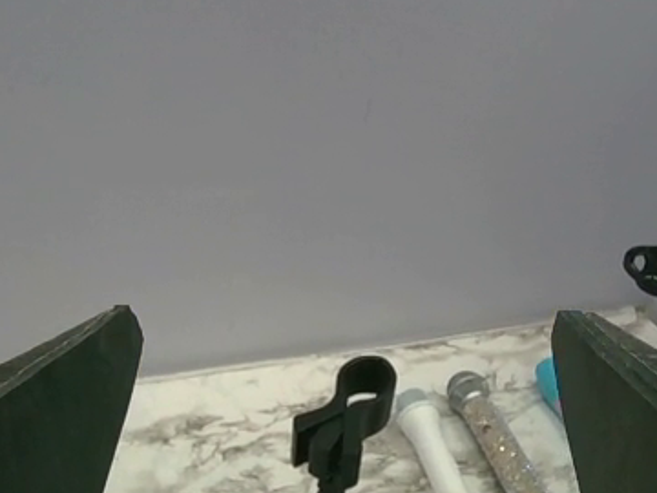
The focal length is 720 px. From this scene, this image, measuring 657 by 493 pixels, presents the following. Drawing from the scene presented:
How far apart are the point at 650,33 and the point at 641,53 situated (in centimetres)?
2.5

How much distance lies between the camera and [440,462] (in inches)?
29.37

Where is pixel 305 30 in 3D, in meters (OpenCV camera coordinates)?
(-0.021, -0.208, 0.688)

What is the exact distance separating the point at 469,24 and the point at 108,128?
379mm

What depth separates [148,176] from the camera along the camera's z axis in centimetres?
71.9

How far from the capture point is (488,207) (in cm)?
88.9

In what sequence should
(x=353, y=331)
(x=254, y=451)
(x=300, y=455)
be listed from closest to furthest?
1. (x=300, y=455)
2. (x=254, y=451)
3. (x=353, y=331)

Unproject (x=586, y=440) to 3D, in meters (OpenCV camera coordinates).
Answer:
(0.046, 0.035, 0.124)

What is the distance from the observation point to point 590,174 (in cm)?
91.6

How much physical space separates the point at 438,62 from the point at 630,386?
0.69 meters

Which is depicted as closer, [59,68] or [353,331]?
[59,68]

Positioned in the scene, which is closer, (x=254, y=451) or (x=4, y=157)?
(x=4, y=157)

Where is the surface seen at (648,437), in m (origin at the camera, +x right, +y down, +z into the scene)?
(0.045, 0.027, 0.097)

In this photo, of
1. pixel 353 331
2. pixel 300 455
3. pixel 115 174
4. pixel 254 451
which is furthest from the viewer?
pixel 353 331

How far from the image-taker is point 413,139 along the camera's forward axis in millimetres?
797

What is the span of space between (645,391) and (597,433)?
0.02m

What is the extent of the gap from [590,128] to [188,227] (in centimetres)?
50.4

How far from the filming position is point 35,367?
11.0 centimetres

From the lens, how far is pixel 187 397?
2.713 ft

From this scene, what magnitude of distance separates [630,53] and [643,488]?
0.84 m

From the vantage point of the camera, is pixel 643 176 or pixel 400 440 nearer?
pixel 400 440

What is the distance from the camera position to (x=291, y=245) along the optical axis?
821 millimetres

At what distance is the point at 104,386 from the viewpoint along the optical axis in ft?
0.43
